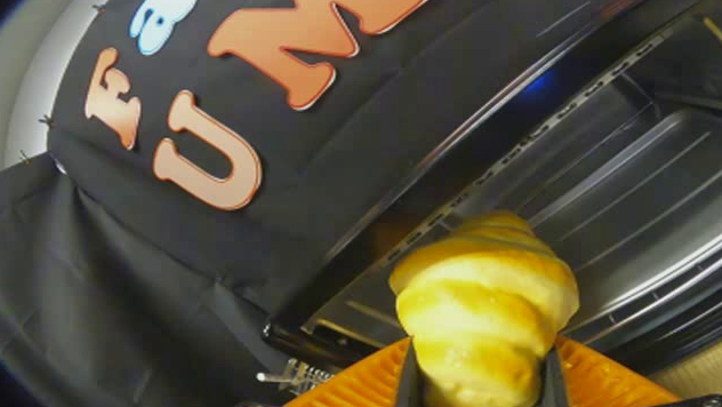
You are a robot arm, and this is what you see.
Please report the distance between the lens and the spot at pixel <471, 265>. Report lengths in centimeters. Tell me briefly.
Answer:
The z-distance from the camera to the spot at pixel <471, 265> is 12.4 centimeters.
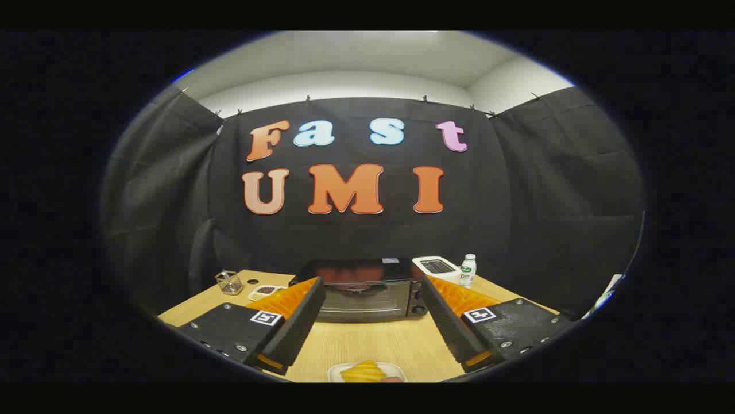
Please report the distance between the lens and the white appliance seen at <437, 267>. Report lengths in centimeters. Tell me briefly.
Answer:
The z-distance from the camera to the white appliance seen at <437, 267> is 56.9 centimeters.
